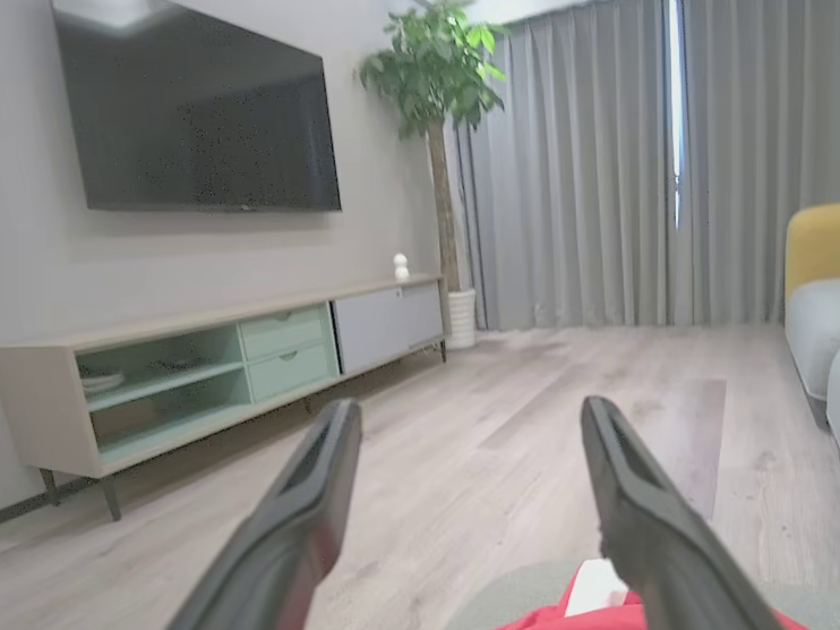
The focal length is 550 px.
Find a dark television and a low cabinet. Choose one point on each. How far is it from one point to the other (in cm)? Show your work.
Dark television: pixel (196, 109), depth: about 200.3 cm
Low cabinet: pixel (196, 369), depth: about 183.0 cm
Gap in the image plane: about 96.4 cm
Depth gap = 200.3 - 183.0 = 17.3 cm
Straight-line distance = sqrt(gap in the image plane^2 + depth gap^2) = sqrt(96.4^2 + 17.3^2) = 97.9 cm
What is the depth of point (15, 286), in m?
1.603
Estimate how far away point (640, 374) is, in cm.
246.3
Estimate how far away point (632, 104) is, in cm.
340.8
